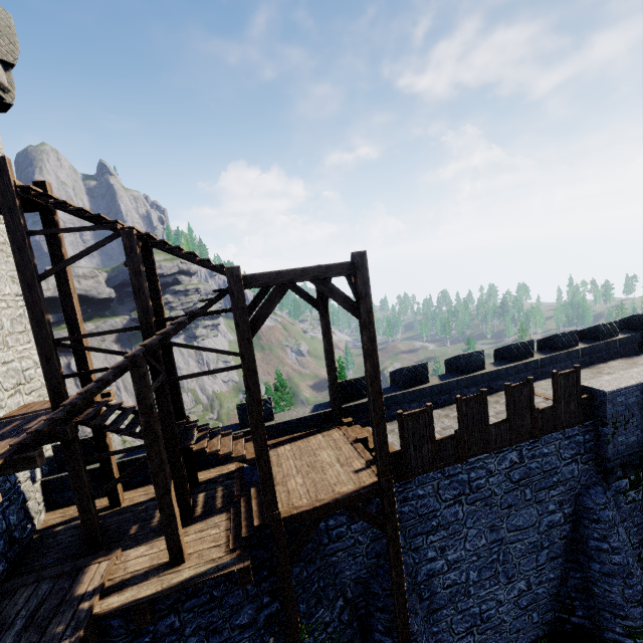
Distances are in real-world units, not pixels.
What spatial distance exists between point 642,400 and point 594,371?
429 cm

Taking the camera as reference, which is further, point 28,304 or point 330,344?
point 330,344

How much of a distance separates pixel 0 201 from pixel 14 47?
894cm

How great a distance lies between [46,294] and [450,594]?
284 ft

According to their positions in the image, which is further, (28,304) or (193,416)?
(193,416)

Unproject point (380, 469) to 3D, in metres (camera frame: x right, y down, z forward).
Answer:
(1.51, 3.81, 8.27)

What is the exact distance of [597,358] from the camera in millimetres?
16656

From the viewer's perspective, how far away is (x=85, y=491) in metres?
8.38

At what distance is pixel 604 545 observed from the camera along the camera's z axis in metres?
11.4

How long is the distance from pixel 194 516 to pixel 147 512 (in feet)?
5.51

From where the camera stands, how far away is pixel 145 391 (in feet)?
23.1

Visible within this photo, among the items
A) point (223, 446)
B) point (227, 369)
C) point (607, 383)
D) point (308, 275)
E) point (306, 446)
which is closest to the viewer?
point (308, 275)

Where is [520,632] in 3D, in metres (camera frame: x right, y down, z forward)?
(7.34, 11.44, 11.83)

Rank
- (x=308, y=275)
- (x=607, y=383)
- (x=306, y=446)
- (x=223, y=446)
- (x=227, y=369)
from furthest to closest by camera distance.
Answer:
(x=607, y=383) > (x=306, y=446) > (x=223, y=446) > (x=227, y=369) > (x=308, y=275)

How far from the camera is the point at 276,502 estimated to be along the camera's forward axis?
762 cm

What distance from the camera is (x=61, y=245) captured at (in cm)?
918

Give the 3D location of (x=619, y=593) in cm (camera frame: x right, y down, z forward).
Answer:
(1036, 945, 1118)

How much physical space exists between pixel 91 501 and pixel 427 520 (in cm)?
975

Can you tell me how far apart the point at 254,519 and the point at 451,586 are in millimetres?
7687

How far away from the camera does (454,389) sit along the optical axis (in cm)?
1432

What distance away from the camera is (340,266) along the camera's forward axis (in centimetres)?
757

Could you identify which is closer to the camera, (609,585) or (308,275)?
(308,275)

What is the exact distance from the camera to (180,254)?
28.2ft
